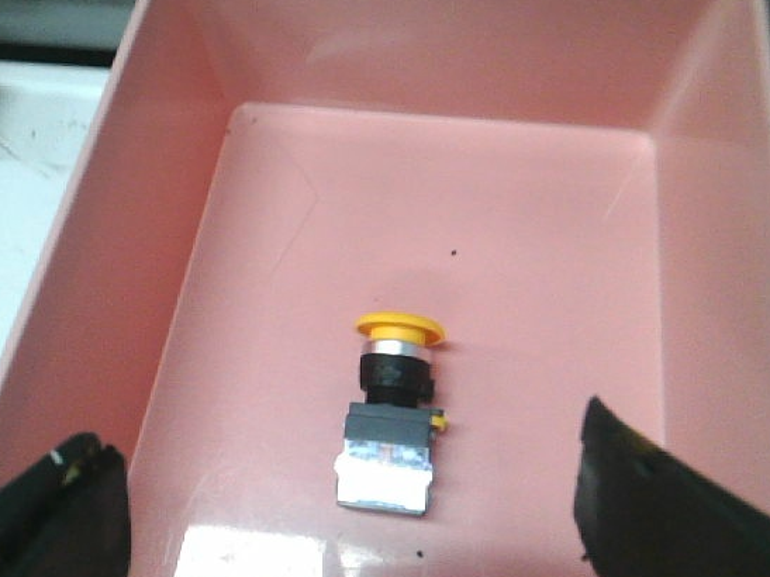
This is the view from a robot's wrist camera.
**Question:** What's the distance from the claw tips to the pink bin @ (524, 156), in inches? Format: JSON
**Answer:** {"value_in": 10.6}

